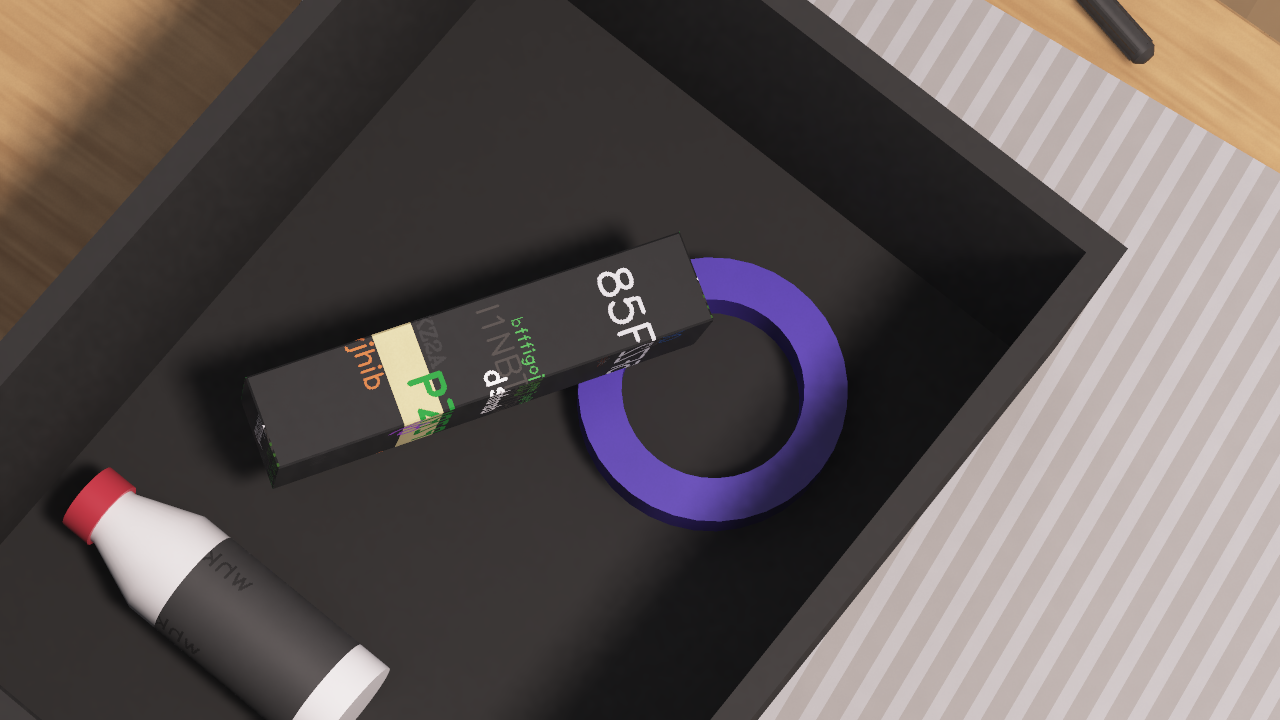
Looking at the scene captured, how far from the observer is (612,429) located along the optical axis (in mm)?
1311

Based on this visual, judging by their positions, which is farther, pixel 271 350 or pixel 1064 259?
pixel 271 350

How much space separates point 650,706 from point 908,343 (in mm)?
190

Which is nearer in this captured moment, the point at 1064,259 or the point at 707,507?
the point at 1064,259

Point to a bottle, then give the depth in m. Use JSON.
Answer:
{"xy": [225, 606], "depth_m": 1.265}

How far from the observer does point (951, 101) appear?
137.7 cm

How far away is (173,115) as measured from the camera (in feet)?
4.475

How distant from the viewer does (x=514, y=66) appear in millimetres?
1370

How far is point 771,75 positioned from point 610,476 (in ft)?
0.589

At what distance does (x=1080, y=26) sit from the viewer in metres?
1.389

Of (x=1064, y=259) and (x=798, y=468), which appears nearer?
(x=1064, y=259)

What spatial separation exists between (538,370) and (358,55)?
0.146m

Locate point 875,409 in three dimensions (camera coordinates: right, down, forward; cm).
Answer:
(10.0, 2.1, 134.2)

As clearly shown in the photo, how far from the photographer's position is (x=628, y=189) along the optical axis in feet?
4.459

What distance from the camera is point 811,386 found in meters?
1.318

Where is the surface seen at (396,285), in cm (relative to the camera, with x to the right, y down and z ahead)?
(-10.3, -3.2, 134.6)

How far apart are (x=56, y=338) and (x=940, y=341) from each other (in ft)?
1.260

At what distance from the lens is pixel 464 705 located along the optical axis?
1307mm
